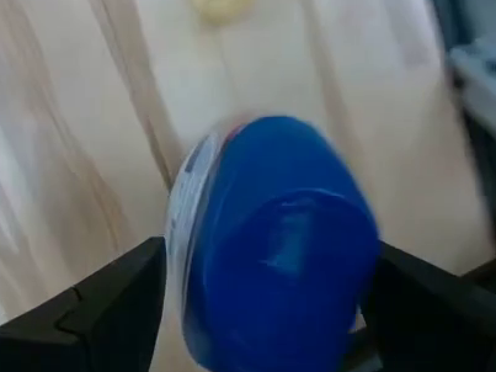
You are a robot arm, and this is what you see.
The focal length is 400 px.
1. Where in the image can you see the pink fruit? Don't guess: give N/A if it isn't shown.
N/A
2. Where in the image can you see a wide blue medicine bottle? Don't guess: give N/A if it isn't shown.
[273, 249]
